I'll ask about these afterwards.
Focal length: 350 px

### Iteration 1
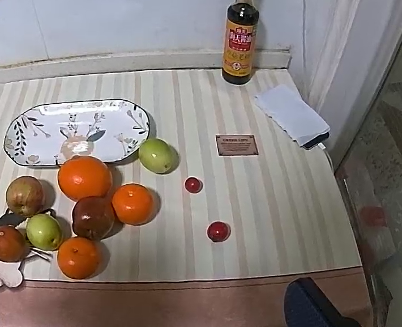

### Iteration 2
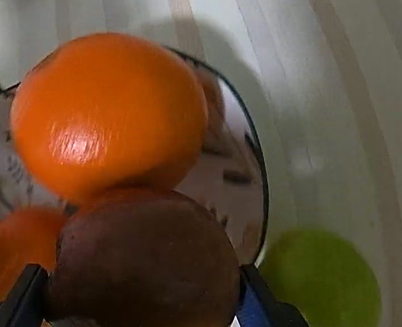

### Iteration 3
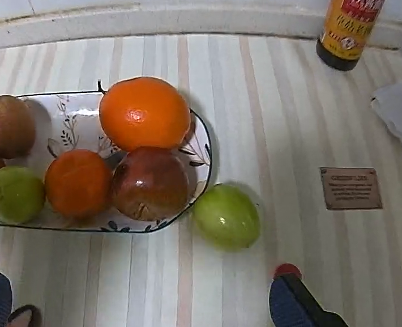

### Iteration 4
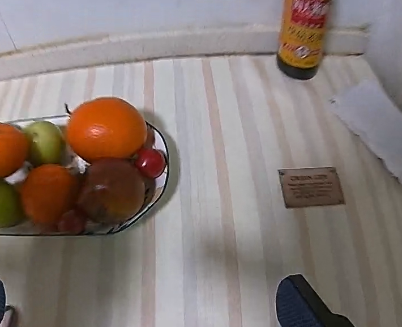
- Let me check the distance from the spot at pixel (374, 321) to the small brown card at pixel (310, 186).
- about 16.4 centimetres
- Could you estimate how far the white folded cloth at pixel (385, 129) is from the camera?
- about 41.3 centimetres
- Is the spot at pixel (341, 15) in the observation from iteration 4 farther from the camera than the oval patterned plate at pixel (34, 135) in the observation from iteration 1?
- no
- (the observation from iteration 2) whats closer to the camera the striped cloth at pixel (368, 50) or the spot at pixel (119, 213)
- the spot at pixel (119, 213)
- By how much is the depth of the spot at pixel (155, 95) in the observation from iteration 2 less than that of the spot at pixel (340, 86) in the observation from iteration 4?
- 35.2 centimetres
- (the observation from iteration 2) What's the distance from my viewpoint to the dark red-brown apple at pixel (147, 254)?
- about 8.6 centimetres
